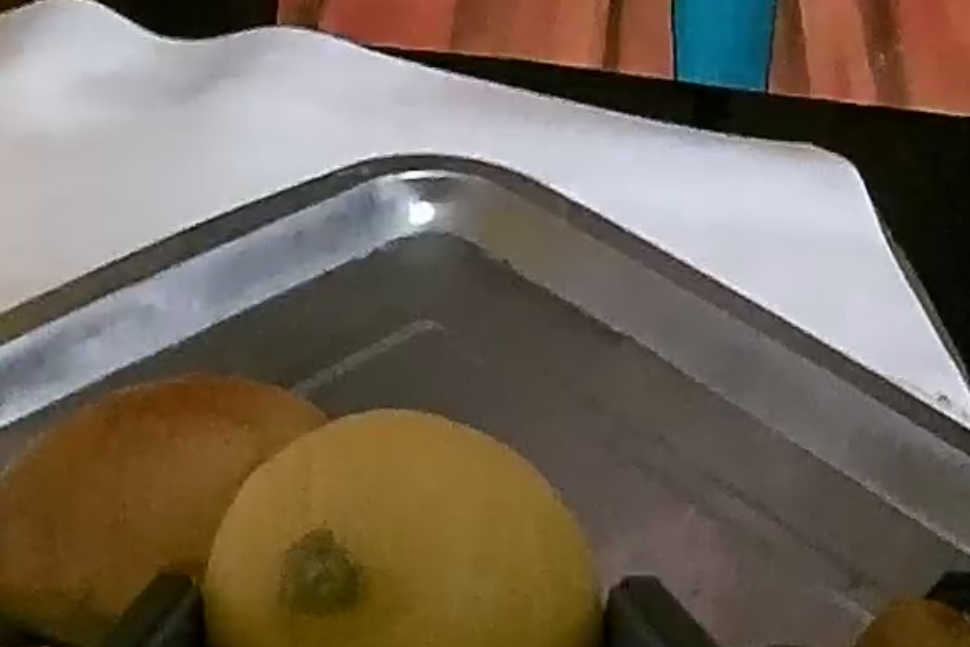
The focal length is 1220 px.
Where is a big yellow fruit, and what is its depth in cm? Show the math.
Position in the image: (406, 608)
Edges: (207, 610), (599, 610)
Span in the image = 599 - 207 = 392 px
Real span ~ 5.0 cm
Distance from the camera = focal length * real span / span in the image = 1220 * 5.0 / 392 = 15.6 cm
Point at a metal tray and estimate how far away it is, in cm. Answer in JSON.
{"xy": [734, 460], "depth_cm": 26.5}
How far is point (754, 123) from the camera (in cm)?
74.8
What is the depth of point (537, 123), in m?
0.435
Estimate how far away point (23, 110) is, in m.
0.408
